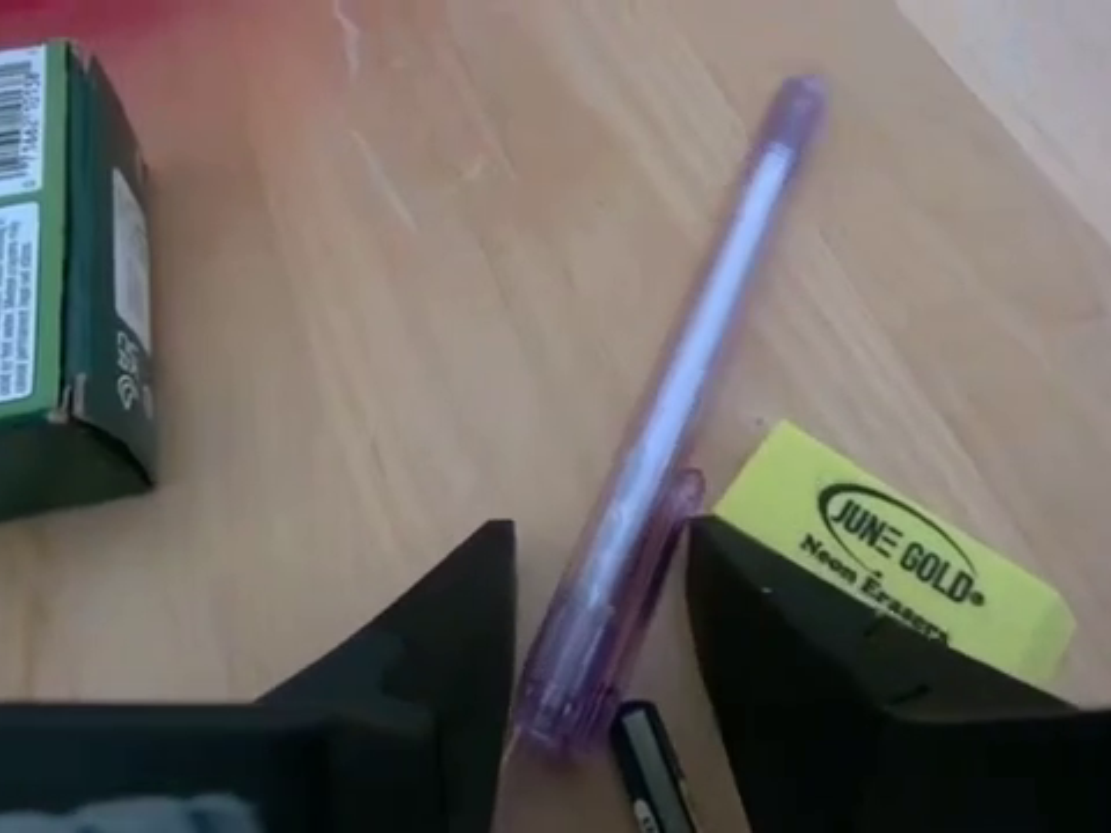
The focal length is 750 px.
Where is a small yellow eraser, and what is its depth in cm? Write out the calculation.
Position in the image: (808, 505)
Edge pixels: (747, 465), (1058, 660)
Size in pixels = sqrt((1058 - 747)^2 + (660 - 465)^2) = 367 px
True size: about 5.0 cm
Depth = focal length * true size / size in pixels = 750 * 5.0 / 367 = 10.2 cm
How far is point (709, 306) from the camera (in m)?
0.128
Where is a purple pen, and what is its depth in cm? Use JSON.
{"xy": [582, 655], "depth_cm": 10.5}
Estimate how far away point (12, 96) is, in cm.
11.7
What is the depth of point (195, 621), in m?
0.110
